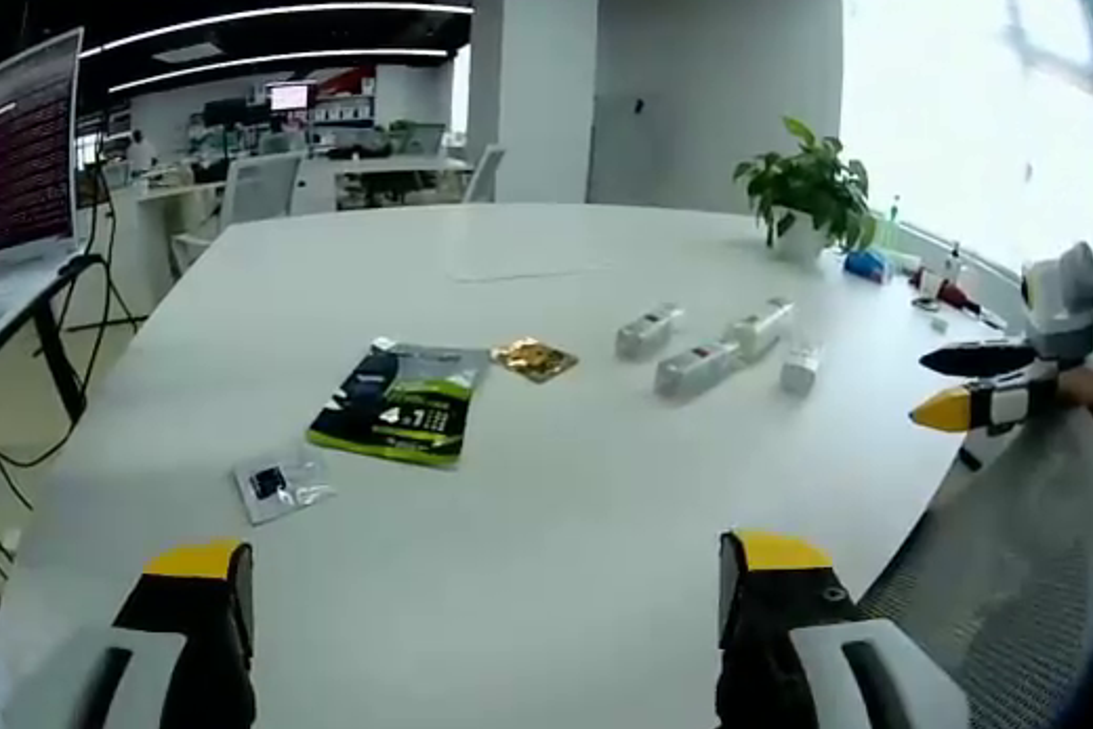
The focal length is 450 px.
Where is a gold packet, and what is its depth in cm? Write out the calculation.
Position in the image: (528, 358)
Edges: (500, 346), (563, 372)
Size in pixels = √((563 − 500)² + (372 − 346)²) = 68 px
Real size ≈ 6.9 cm
Depth = focal length × real size / size in pixels = 450 × 6.9 / 68 = 45.7 cm
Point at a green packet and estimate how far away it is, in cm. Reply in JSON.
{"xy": [402, 406], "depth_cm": 34.9}
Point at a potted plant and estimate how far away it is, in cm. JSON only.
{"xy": [808, 196], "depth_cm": 78.8}
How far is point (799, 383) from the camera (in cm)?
37.1
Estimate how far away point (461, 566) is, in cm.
22.2
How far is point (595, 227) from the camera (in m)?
0.993
